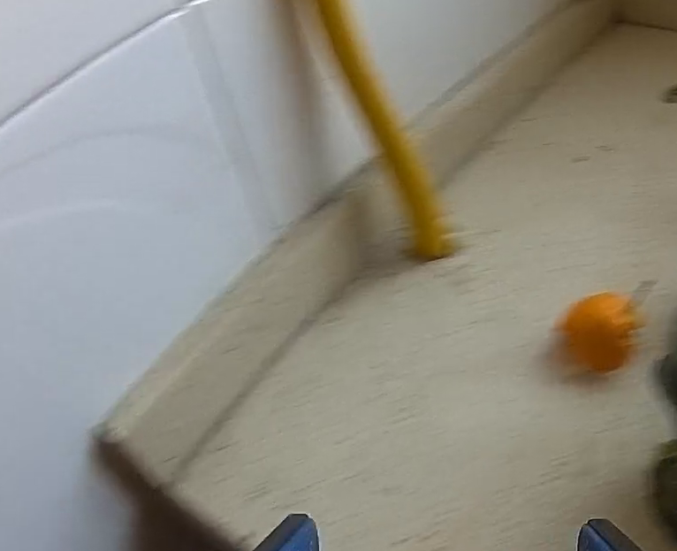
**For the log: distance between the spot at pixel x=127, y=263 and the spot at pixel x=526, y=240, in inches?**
Roughly 8 in

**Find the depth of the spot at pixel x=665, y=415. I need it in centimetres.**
Roughly 25 cm

